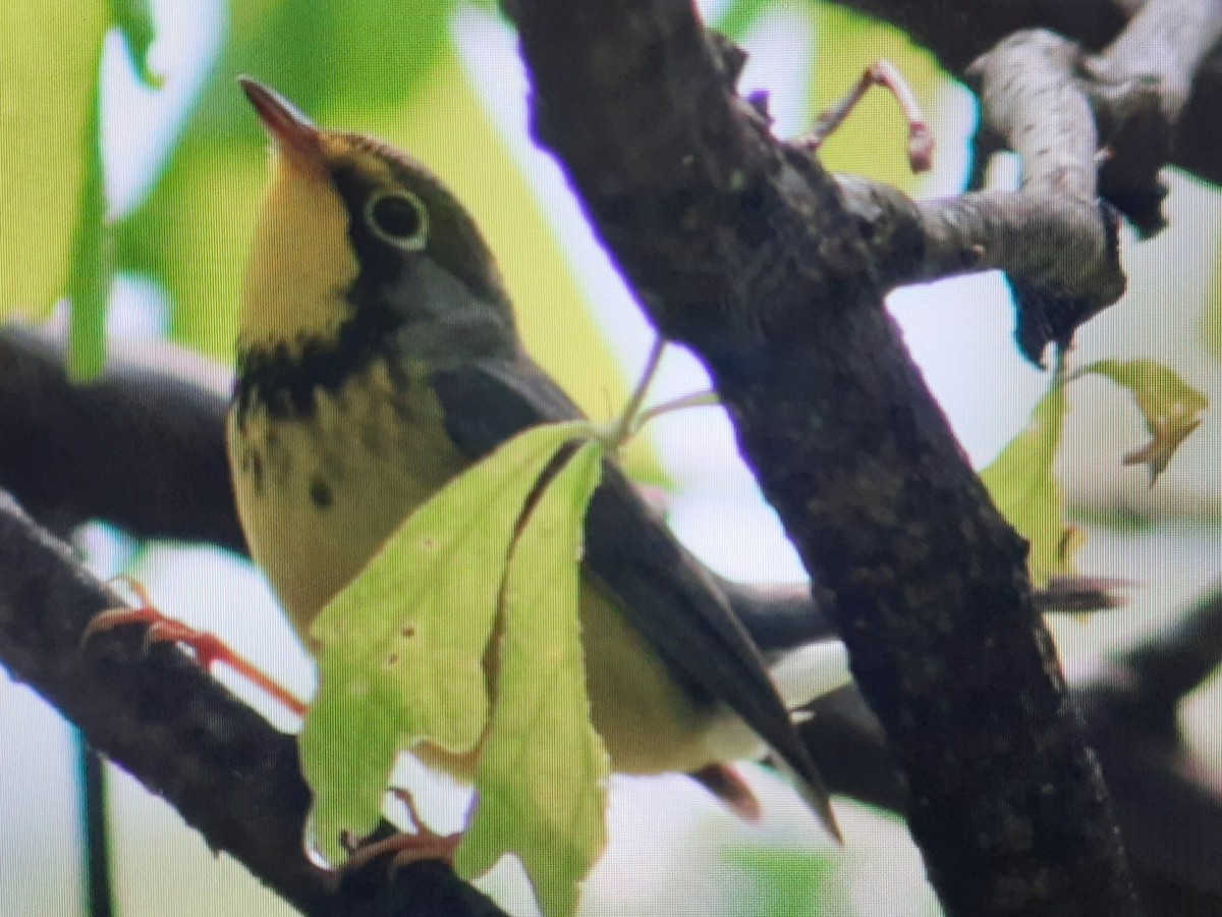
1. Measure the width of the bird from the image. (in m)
0.039 m.
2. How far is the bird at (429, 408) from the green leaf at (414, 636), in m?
0.061 m.
